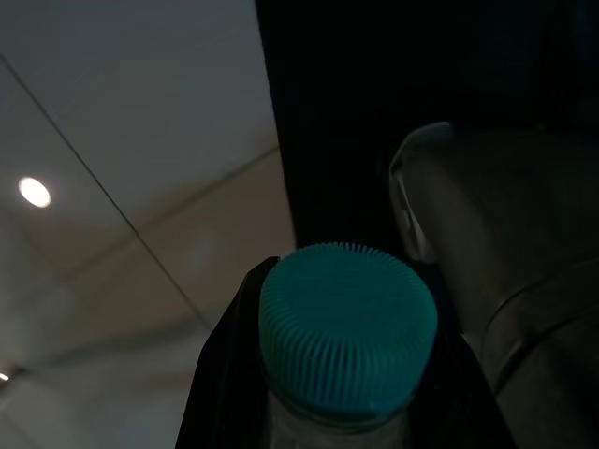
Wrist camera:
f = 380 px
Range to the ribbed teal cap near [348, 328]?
6.2 centimeters
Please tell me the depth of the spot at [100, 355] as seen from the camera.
82.9 centimeters
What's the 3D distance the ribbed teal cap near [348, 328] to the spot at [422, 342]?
1.3 centimeters
